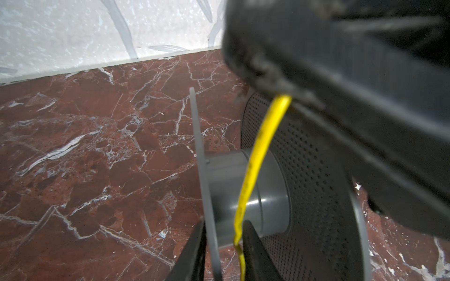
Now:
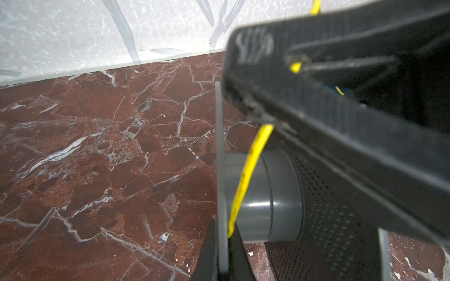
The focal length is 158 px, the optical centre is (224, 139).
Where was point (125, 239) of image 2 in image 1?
[123, 236]
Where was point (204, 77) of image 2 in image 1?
[202, 75]
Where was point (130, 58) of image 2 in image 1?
[128, 56]
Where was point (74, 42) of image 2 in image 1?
[71, 38]
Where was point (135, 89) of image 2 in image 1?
[133, 87]
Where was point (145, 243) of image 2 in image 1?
[144, 240]
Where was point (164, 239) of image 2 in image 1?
[163, 236]
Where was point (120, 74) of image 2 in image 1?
[118, 72]
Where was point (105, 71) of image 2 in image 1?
[103, 68]
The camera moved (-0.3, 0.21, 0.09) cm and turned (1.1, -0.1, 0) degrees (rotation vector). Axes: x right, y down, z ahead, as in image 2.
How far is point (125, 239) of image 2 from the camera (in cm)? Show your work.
Same point in image 1: (123, 236)
Lens distortion: small, but non-square pixels can throw off triangulation
Depth by eye ≈ 22.1 cm
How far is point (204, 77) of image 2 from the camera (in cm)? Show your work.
Same point in image 1: (202, 75)
Lens distortion: small
With the camera's turn undone = (202, 75) rotated by (-1.1, 0.1, 0) degrees = (202, 79)
Disparity in x = 202 − 204 = -2 px, too small to triangulate
Depth by eye ≈ 37.4 cm
